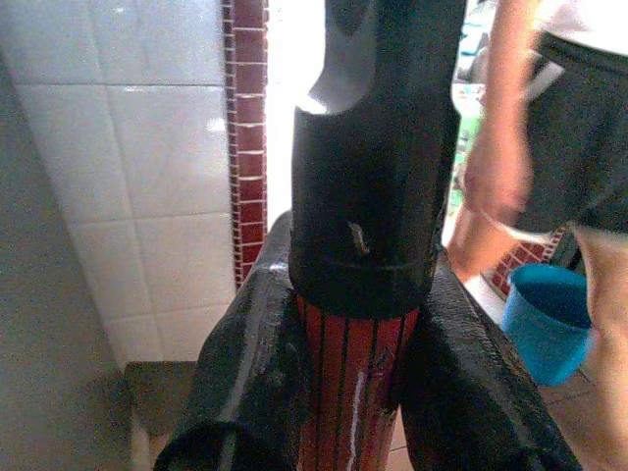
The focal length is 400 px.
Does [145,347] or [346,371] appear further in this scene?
[145,347]

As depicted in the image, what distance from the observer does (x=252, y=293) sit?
2.62 inches

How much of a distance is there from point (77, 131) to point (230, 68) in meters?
0.28

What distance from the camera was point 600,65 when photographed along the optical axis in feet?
1.83

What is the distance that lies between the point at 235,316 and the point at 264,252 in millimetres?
18

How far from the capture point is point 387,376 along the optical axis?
0.07 meters

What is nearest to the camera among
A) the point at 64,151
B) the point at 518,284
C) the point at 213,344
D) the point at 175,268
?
the point at 213,344

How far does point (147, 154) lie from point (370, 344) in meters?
0.73

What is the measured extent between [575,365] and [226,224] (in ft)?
3.17

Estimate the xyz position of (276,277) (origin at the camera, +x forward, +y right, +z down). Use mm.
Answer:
(69, -7, 8)

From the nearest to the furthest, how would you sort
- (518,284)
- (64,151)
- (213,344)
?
(213,344) → (64,151) → (518,284)

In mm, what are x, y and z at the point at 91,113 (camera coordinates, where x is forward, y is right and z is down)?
(652, -368, -196)

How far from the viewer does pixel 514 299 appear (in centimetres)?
106.2

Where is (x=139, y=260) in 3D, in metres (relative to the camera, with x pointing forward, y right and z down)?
(0.826, -0.366, 0.057)

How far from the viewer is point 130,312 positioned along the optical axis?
0.89 meters

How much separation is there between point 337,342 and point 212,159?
722 millimetres

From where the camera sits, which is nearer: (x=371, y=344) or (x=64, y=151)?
(x=371, y=344)

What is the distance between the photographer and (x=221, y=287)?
90.5cm

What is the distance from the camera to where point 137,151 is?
0.70 meters

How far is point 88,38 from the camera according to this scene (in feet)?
1.96

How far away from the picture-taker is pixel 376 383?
6.8 centimetres

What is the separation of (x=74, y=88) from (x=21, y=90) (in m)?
0.07

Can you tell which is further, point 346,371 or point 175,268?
point 175,268
